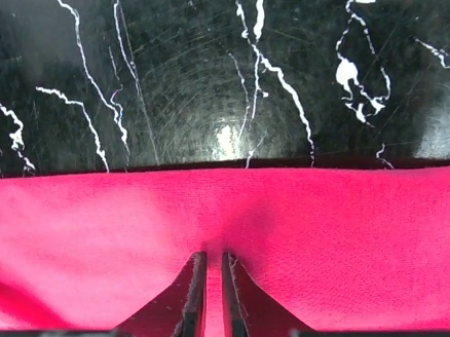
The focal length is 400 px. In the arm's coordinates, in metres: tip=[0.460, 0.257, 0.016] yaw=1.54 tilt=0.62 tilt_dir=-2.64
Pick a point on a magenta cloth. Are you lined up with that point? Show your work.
Magenta cloth: at (432, 248)
Going straight down, the gripper lands at: (213, 263)
Gap right in the picture ≈ 0.071 m
Gap up in the picture ≈ 0.016 m
Picture right, in the arm's axes = (cos(yaw), sin(yaw)) = (cos(1.54), sin(1.54)) = (0.031, 1.000)
Picture up, in the arm's axes = (-sin(yaw), cos(yaw)) = (-1.000, 0.031)
Move = gap right * picture right + gap up * picture up = 0.071 * (0.031, 1.000) + 0.016 * (-1.000, 0.031) = (-0.014, 0.071) m
New position = tip + move = (0.460, 0.257) + (-0.014, 0.071) = (0.446, 0.328) m
Distance to move = sqrt((-0.014)^2 + 0.071^2) = 0.072 m
Lined up (within 0.02 m)? 0.072 >= 0.02, so no
